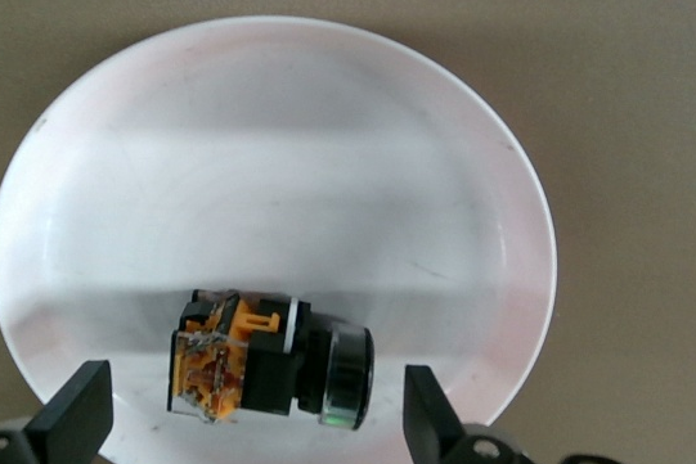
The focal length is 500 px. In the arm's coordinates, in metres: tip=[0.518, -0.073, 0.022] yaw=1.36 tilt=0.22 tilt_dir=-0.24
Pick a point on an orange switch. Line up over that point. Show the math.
Orange switch: pixel (266, 370)
Where the gripper would land: (262, 375)
Error right in the picture ~ 0.002 m
Error up in the picture ~ 0.002 m
Picture right, in the arm's axes = (cos(yaw), sin(yaw)) = (cos(1.36), sin(1.36)) = (0.209, 0.978)
Picture up, in the arm's axes = (-sin(yaw), cos(yaw)) = (-0.978, 0.209)
Move = error right * picture right + error up * picture up = 0.002 * (0.209, 0.978) + 0.002 * (-0.978, 0.209) = (-0.002, 0.002) m
New position = tip + move = (0.518, -0.073) + (-0.002, 0.002) = (0.516, -0.071) m
Distance to move = sqrt((-0.002)**2 + 0.002**2) = 0.003 m
Lined up before moving (within 0.02 m)? 0.003 < 0.02, so yes
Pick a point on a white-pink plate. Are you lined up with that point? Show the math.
White-pink plate: pixel (266, 142)
Where the gripper would land: (262, 375)
Error right in the picture ~ 0.003 m
Error up in the picture ~ 0.072 m
Picture right, in the arm's axes = (cos(yaw), sin(yaw)) = (cos(1.36), sin(1.36)) = (0.209, 0.978)
Picture up, in the arm's axes = (-sin(yaw), cos(yaw)) = (-0.978, 0.209)
Move = error right * picture right + error up * picture up = 0.003 * (0.209, 0.978) + 0.072 * (-0.978, 0.209) = (-0.070, 0.018) m
New position = tip + move = (0.518, -0.073) + (-0.070, 0.018) = (0.448, -0.055) m
Distance to move = sqrt((-0.070)**2 + 0.018**2) = 0.072 m
Lined up (within 0.02 m)? 0.072 >= 0.02, so no
